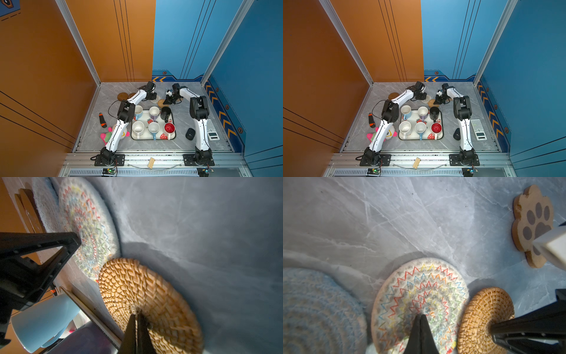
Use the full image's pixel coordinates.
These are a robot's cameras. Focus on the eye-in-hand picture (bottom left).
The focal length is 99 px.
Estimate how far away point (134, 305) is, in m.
0.086
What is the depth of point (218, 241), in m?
0.044
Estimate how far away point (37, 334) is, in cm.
19.3
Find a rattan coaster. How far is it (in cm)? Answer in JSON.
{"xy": [137, 284], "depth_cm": 7.5}
